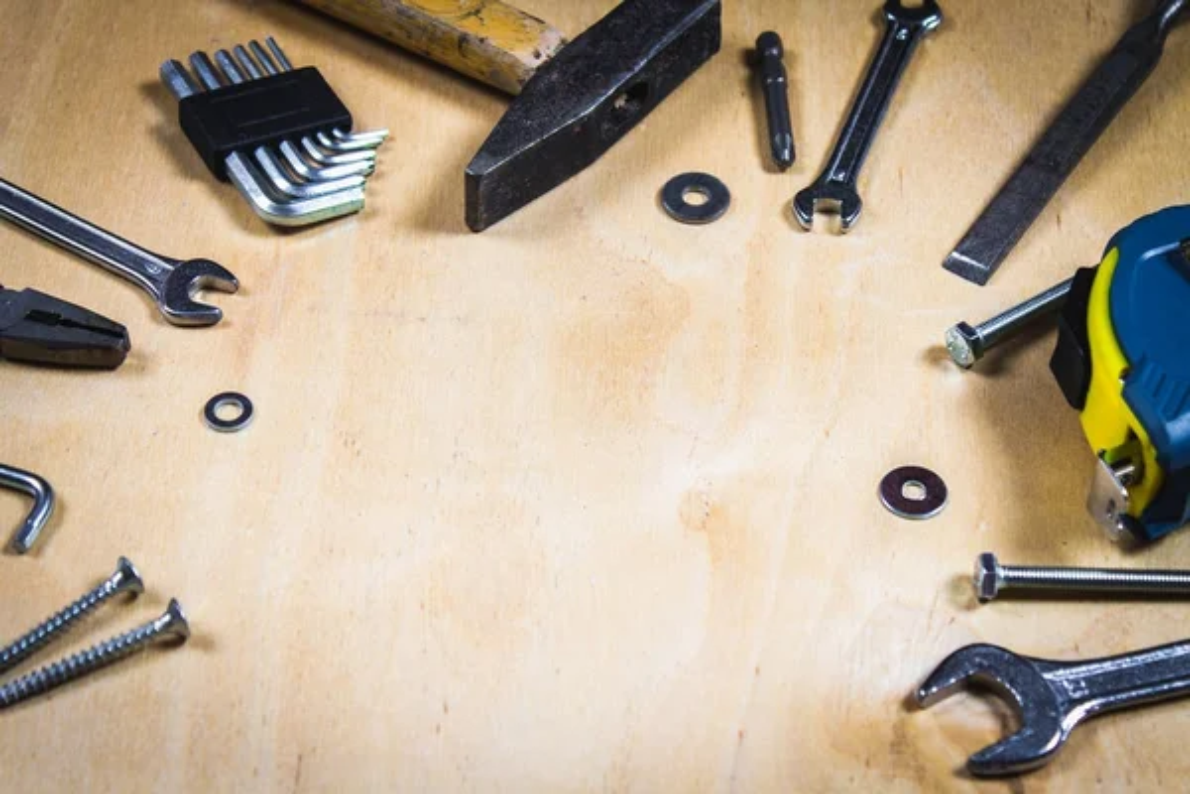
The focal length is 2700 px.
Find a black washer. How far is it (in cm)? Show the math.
Position in the image: (701, 187)
Edge pixels: (661, 197), (730, 199)
Size in pixels = sqrt((730 - 661)^2 + (199 - 197)^2) = 69 px
True size: about 2.2 cm
Depth = focal length * true size / size in pixels = 2700 * 2.2 / 69 = 86.1 cm
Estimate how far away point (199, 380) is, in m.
0.786
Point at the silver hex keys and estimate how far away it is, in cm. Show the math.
Position in the image: (274, 133)
Edge pixels: (169, 60), (361, 203)
Size in pixels = sqrt((361 - 169)^2 + (203 - 60)^2) = 239 px
True size: about 7.5 cm
Depth = focal length * true size / size in pixels = 2700 * 7.5 / 239 = 84.7 cm
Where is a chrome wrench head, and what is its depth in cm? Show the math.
Position in the image: (1016, 693)
Edge pixels: (952, 654), (1052, 755)
Size in pixels = sqrt((1052 - 952)^2 + (755 - 654)^2) = 142 px
True size: about 3.8 cm
Depth = focal length * true size / size in pixels = 2700 * 3.8 / 142 = 72.3 cm
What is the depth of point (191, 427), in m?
0.773
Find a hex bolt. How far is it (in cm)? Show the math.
Position in the image: (1002, 326)
Edge pixels: (951, 354), (1073, 282)
Size in pixels = sqrt((1073 - 951)^2 + (354 - 282)^2) = 142 px
True size: about 4.2 cm
Depth = focal length * true size / size in pixels = 2700 * 4.2 / 142 = 79.9 cm
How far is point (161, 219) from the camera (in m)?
0.829
